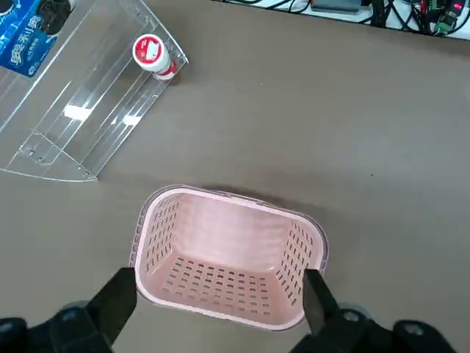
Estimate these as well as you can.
- Tell me whether the jaws would still fall short of the blue biscuit pack once pushed 10 inches along their axis. Answer yes or no.
- no
- need the TCP aimed at the blue biscuit pack, camera frame up or down?
- up
- Is the blue biscuit pack right of the gripper or left of it?
- left
